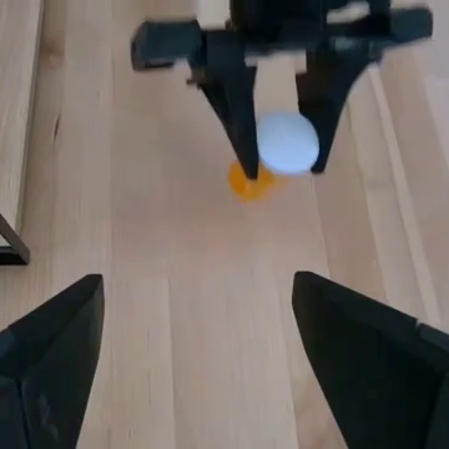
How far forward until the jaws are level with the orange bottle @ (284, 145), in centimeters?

Around 16.8 centimeters

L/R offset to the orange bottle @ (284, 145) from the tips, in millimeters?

66 millimeters to the right

